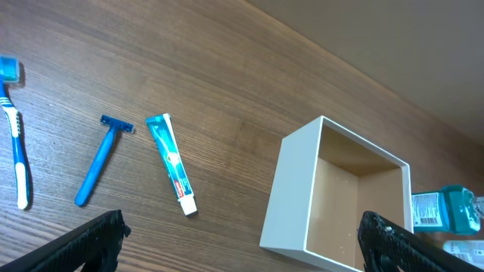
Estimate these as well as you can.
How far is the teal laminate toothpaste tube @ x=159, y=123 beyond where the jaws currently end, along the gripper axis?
24.6 centimetres
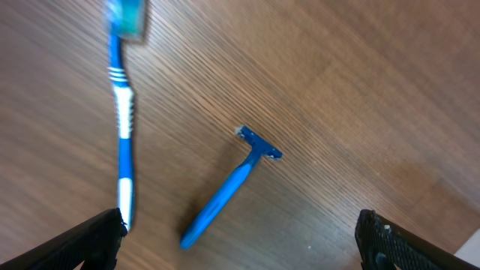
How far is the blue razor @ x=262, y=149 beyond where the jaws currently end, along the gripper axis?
9.8 centimetres
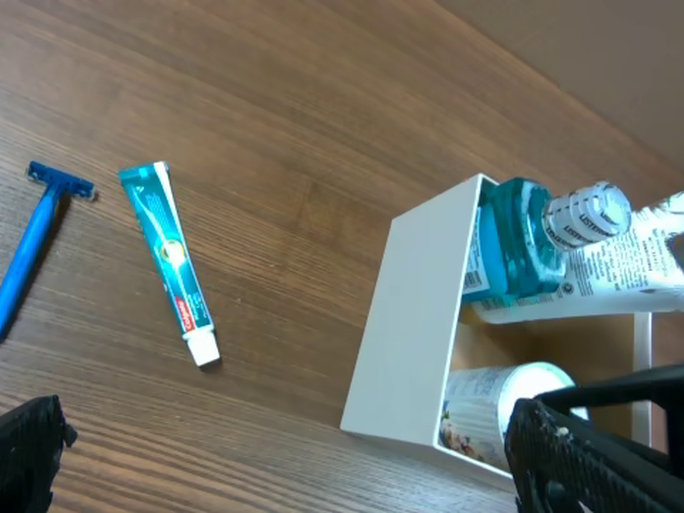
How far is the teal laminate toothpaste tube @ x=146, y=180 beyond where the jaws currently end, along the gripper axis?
23.8 centimetres
